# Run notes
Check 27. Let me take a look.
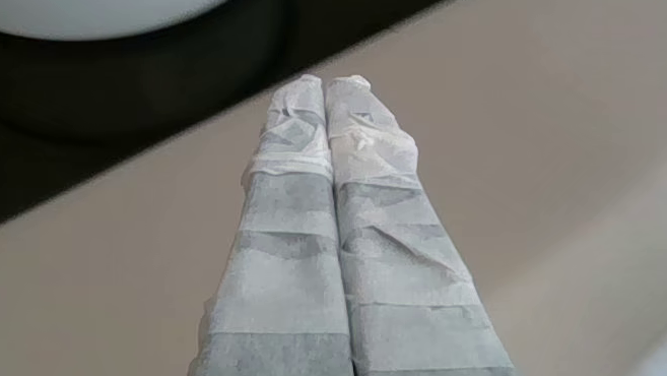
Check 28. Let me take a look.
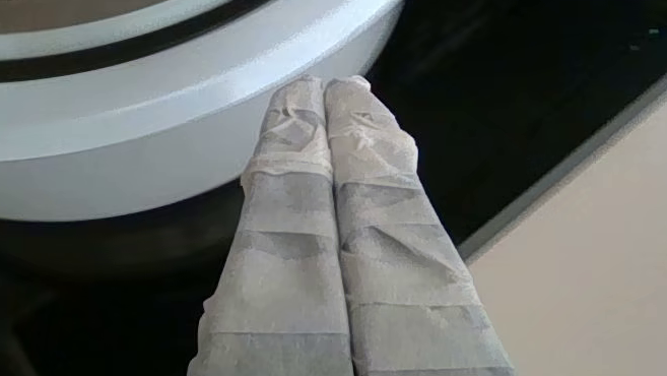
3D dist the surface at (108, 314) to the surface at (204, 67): 13.8 cm
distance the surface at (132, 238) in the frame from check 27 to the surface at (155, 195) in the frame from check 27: 3.2 cm
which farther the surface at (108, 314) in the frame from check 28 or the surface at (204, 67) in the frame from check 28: the surface at (108, 314) in the frame from check 28
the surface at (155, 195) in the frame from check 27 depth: 41.1 cm
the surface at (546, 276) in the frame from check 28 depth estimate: 30.0 cm
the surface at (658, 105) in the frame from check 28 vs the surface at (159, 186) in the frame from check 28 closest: the surface at (159, 186) in the frame from check 28
